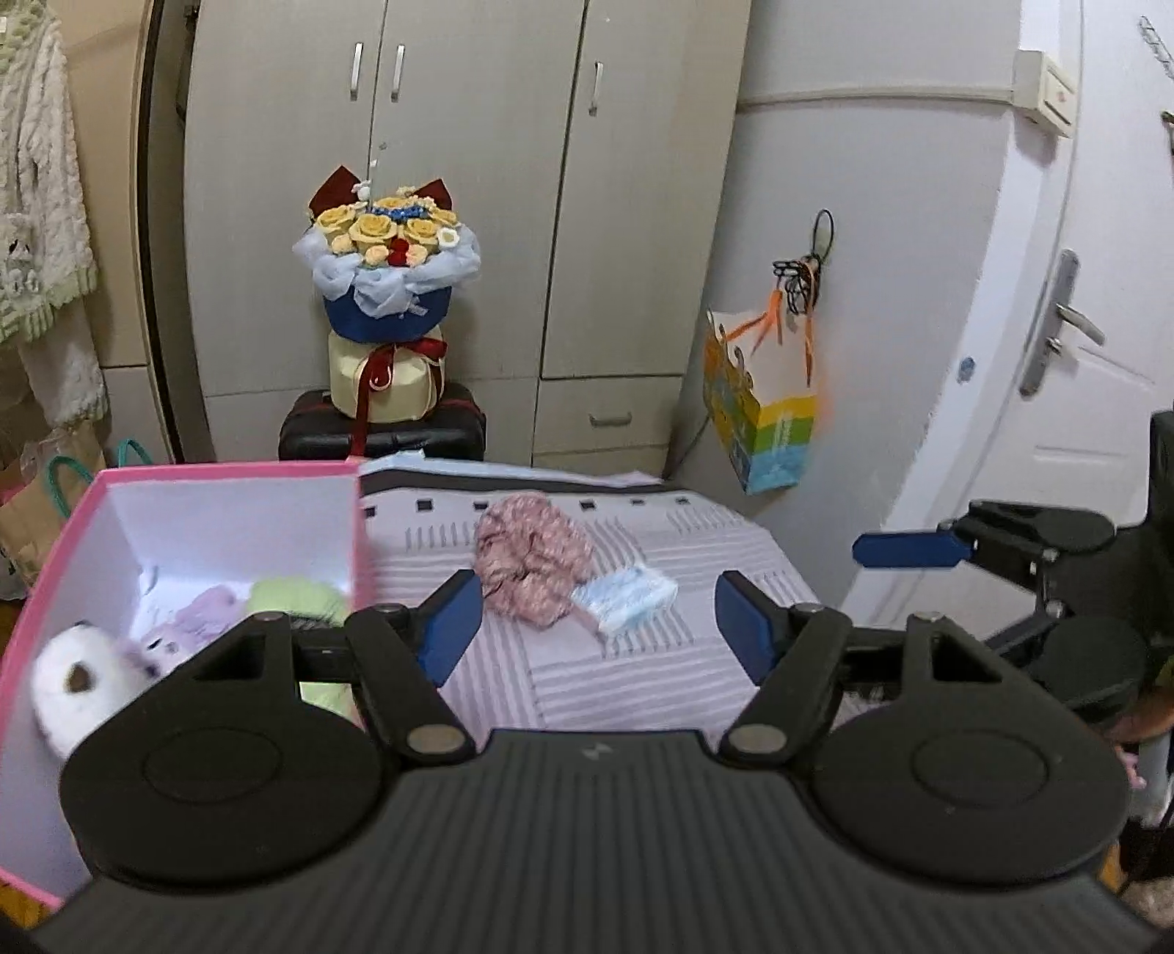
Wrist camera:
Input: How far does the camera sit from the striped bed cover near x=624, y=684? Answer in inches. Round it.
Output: 14 in
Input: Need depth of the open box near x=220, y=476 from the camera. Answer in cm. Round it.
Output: 30 cm
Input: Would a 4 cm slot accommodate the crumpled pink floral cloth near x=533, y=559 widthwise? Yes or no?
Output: No
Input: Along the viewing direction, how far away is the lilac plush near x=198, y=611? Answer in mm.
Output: 274 mm
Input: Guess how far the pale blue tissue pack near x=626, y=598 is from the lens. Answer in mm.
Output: 396 mm
